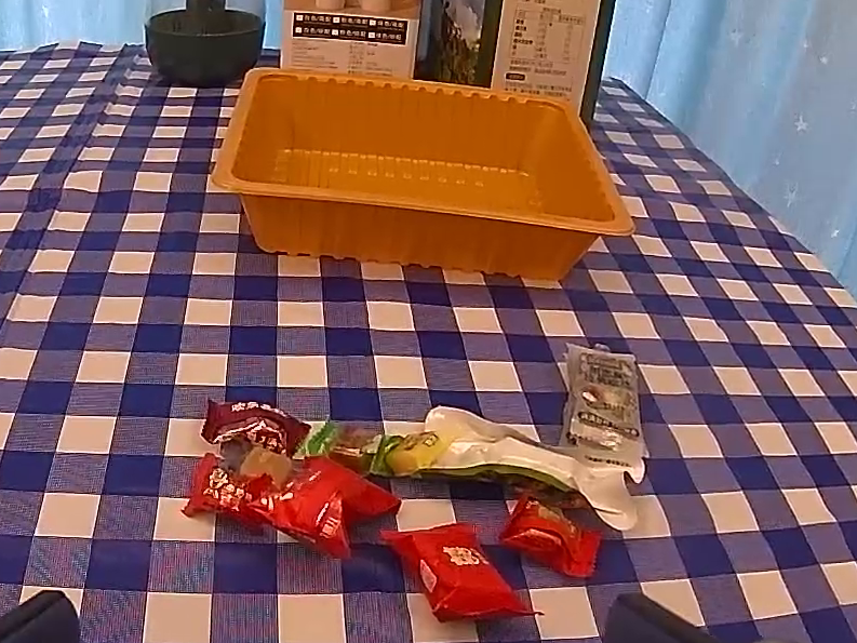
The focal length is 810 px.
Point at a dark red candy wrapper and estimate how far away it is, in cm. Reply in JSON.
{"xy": [253, 424], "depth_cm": 39.8}
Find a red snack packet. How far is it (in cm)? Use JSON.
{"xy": [463, 585], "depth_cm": 31.9}
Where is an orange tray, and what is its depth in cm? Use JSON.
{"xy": [337, 165], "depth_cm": 64.2}
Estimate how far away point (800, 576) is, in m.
0.36
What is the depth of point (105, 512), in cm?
36.6
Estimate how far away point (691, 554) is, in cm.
37.1
